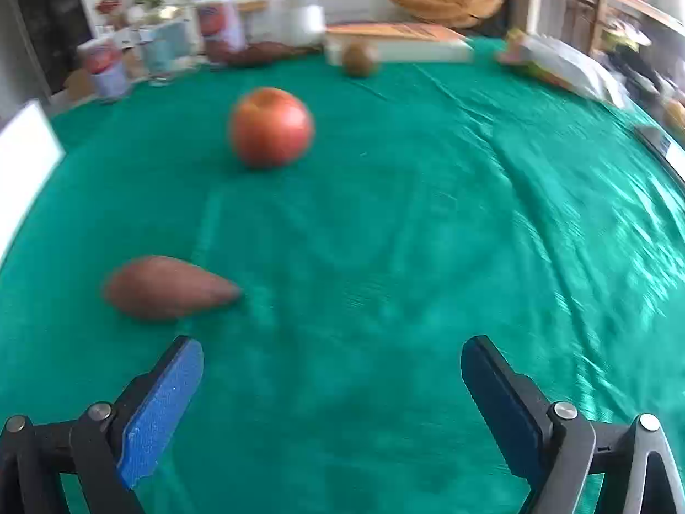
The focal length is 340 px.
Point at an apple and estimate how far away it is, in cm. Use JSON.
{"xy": [271, 134], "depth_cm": 24.6}
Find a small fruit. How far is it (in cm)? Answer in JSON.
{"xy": [358, 59], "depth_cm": 37.2}
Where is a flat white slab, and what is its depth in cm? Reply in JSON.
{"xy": [408, 45], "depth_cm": 40.4}
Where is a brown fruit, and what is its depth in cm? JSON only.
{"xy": [171, 288], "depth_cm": 17.3}
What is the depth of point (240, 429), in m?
0.149
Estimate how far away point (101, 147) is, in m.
0.354
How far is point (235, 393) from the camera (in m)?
0.162
